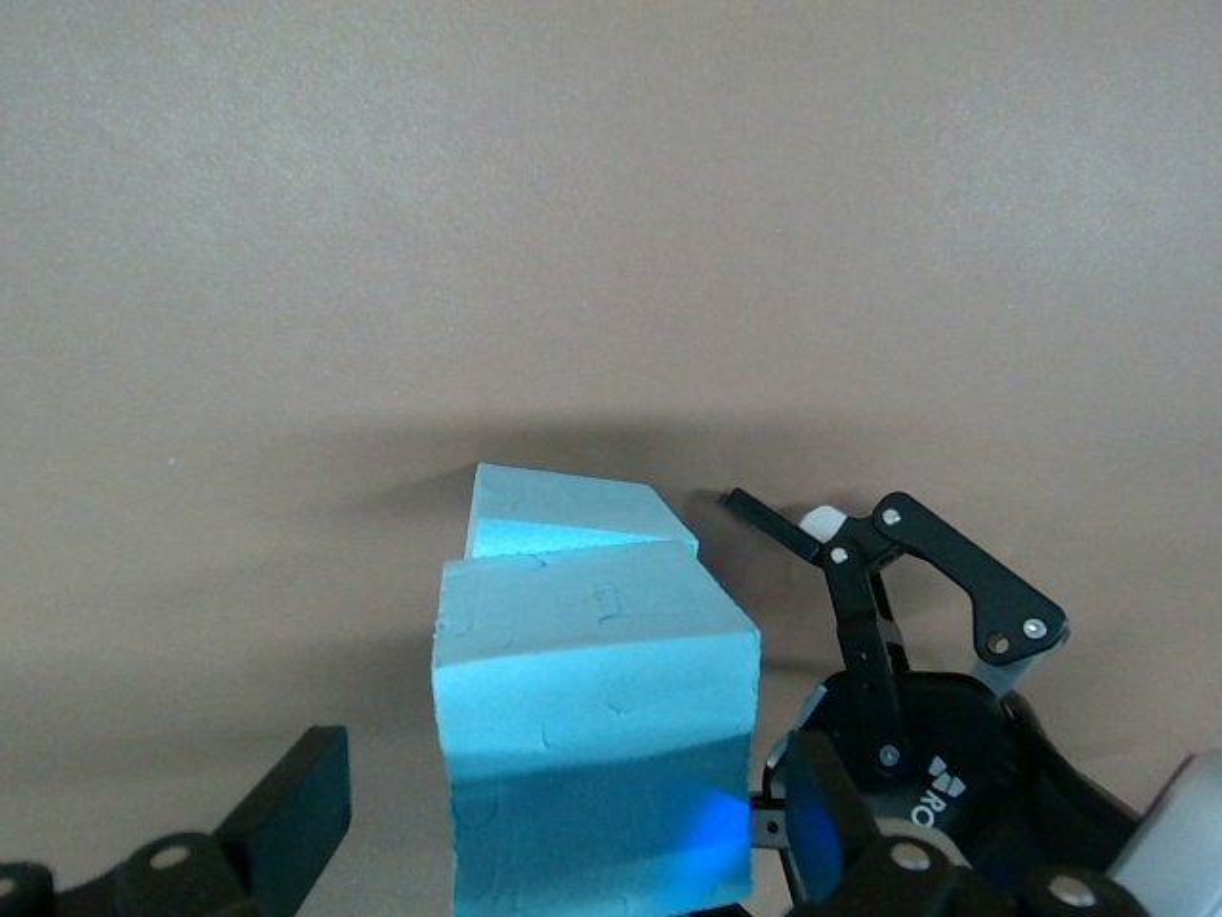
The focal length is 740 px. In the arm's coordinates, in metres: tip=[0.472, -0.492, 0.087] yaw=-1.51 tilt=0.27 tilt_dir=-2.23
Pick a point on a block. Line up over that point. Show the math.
Block: pixel (527, 511)
Spot straight below the gripper: (570, 746)
Gap right in the image ~ -0.003 m
Gap up in the image ~ 0.039 m
Image right, in the arm's axes = (cos(yaw), sin(yaw)) = (cos(-1.51), sin(-1.51)) = (0.061, -0.998)
Image up, in the arm's axes = (-sin(yaw), cos(yaw)) = (0.998, 0.061)
Move = gap right * image right + gap up * image up = -0.003 * (0.061, -0.998) + 0.039 * (0.998, 0.061) = (0.039, 0.005) m
New position = tip + move = (0.472, -0.492) + (0.039, 0.005) = (0.511, -0.487) m
Length of the move = sqrt(0.039**2 + 0.005**2) = 0.039 m
Lined up before the move (within 0.02 m)? 0.039 >= 0.02, so no
